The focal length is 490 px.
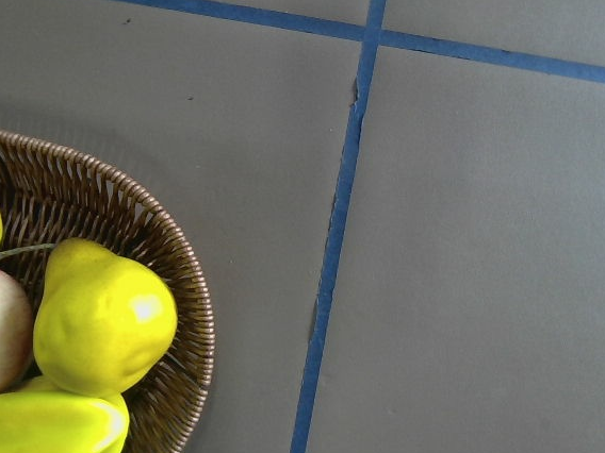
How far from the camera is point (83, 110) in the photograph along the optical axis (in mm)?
319

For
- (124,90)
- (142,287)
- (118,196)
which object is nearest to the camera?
(142,287)

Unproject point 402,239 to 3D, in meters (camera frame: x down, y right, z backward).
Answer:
(0.009, 0.066, -0.327)

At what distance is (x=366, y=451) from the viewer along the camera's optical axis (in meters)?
0.332

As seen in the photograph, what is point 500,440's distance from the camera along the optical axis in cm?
33.4

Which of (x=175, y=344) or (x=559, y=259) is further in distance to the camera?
(x=559, y=259)

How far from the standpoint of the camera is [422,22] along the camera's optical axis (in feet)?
1.056

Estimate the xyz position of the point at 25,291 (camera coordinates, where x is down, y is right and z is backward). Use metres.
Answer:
(0.041, -0.172, -0.300)

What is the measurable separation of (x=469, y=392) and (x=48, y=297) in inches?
10.56

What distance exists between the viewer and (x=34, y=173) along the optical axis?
29.1 cm

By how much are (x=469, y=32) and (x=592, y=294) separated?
191 mm

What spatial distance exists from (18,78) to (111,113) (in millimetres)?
65

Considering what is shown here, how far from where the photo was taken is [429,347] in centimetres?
33.1

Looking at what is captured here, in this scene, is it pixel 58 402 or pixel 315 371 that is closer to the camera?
pixel 58 402

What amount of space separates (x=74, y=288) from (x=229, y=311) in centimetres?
10.3

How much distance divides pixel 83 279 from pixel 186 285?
57mm

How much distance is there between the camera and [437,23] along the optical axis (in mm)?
322

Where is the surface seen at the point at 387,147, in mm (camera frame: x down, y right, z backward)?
(-52, 55, -325)

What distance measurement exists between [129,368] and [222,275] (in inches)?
3.45

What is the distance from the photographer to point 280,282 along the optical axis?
1.070ft

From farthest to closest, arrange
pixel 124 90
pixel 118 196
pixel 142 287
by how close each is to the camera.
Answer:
pixel 124 90 → pixel 118 196 → pixel 142 287

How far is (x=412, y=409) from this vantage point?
33.2 cm

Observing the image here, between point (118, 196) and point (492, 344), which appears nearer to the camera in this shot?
point (118, 196)
